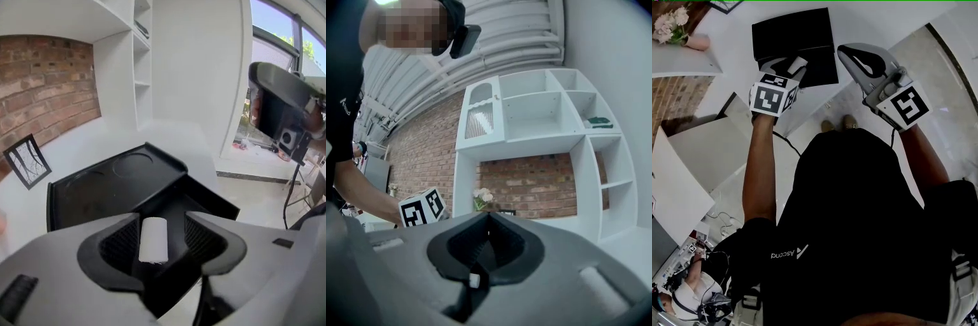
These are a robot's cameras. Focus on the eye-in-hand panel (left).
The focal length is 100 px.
- Depth reading at the spot at column 149, row 93?
A) 27 inches B) 16 inches C) 9 inches D) 47 inches
- A
- Could you check if the box located at column 113, row 183 is closer to the camera than 8.4 inches?
A) No B) Yes
- B
- As seen in the photo, which lies farther from the camera: the spot at column 176, row 222 or the spot at column 252, row 147?
A) the spot at column 252, row 147 B) the spot at column 176, row 222
- A
- What depth does the camera see the spot at column 234, row 161 at?
A) 79 inches B) 41 inches C) 21 inches
- B
- Say whether the spot at column 99, row 141 is located less than 10 inches from the camera that shot this.
A) Yes B) No
- B
- How far is the spot at column 249, row 163 from where the picture was taken?
A) 11 inches B) 39 inches C) 25 inches D) 17 inches
- B
- Need depth of the spot at column 241, row 184 from the camera.
A) 17 inches B) 42 inches C) 26 inches D) 66 inches
- B
